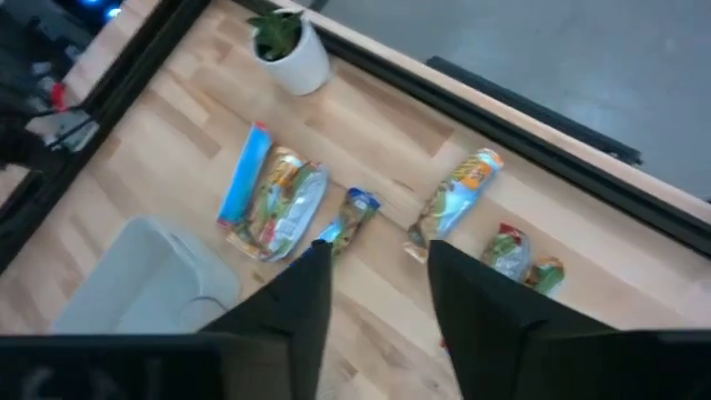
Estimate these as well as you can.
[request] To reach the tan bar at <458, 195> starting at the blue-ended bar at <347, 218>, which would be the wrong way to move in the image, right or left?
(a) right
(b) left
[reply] b
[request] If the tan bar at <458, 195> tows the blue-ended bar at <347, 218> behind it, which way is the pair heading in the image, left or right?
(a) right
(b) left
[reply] a
